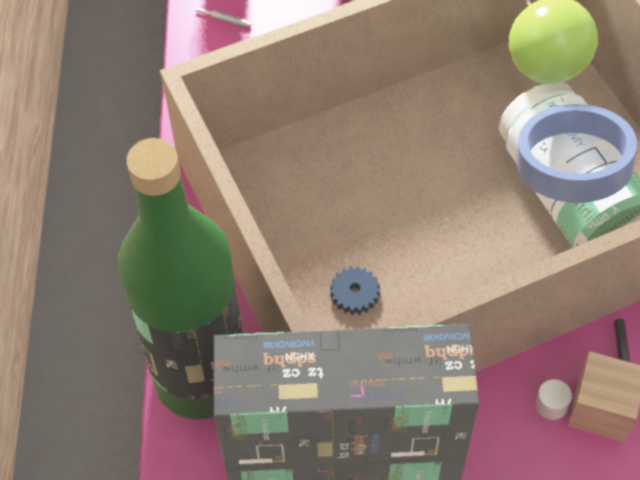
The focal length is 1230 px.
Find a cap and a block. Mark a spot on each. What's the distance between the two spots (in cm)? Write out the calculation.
Cap: pixel (553, 399), depth ≈ 95.3 cm
Block: pixel (606, 397), depth ≈ 92.6 cm
Gap across the image ≈ 3.5 cm
Depth gap = 95.3 − 92.6 = 2.7 cm
Total distance = √(gap across the image² + depth gap²) = √(3.5² + 2.7²) = 4.4 cm
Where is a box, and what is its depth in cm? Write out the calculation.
Position in the image: (346, 403)
Edges: (214, 401), (478, 401)
Size in pixels = 478 − 214 = 264 px
Actual size ≈ 16.3 cm
Depth = focal length × actual size ÷ size in pixels = 1230 × 16.3 ÷ 264 = 75.9 cm
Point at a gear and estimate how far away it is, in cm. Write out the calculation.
Position in the image: (351, 298)
Edges: (330, 290), (379, 290)
Size in pixels = 379 − 330 = 49 px
Actual size ≈ 4.0 cm
Depth = focal length × actual size ÷ size in pixels = 1230 × 4.0 ÷ 49 = 100.4 cm
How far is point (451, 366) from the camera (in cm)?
77.5
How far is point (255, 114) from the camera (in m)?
1.082
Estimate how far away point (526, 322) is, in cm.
95.0
